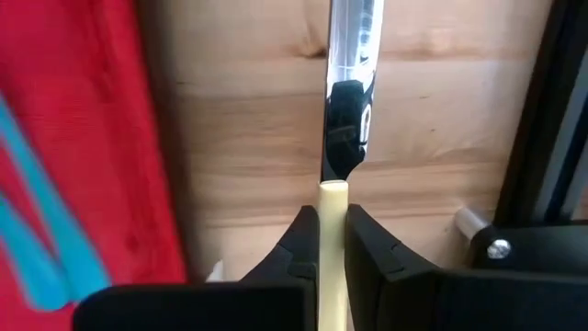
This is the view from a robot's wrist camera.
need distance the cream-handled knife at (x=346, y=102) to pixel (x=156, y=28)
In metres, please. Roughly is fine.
0.07m
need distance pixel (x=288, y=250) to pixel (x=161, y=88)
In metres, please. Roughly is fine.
0.08m
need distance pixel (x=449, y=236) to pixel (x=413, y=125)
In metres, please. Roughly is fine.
0.06m
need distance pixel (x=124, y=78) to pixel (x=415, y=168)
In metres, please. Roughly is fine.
0.12m
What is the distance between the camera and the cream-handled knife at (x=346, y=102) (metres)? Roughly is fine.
0.10m
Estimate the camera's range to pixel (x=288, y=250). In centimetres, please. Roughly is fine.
7cm
